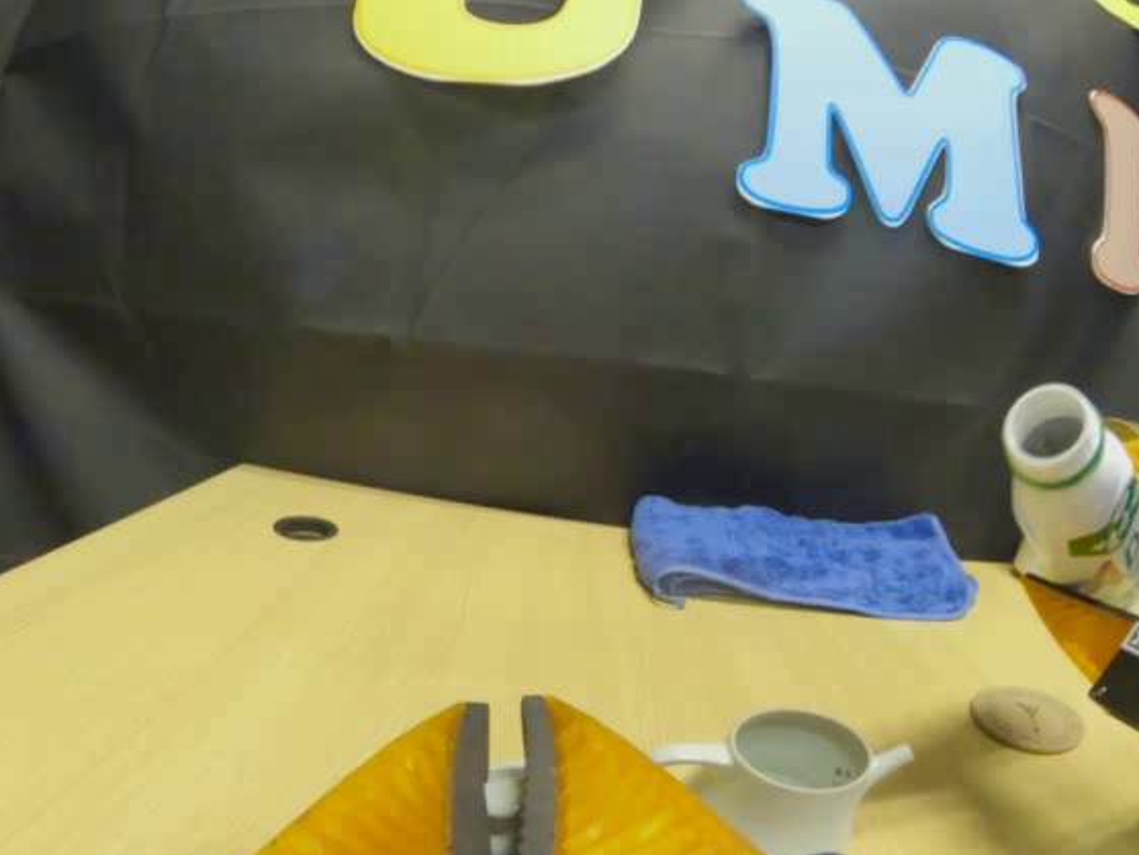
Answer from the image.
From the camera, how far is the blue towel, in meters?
0.519 m
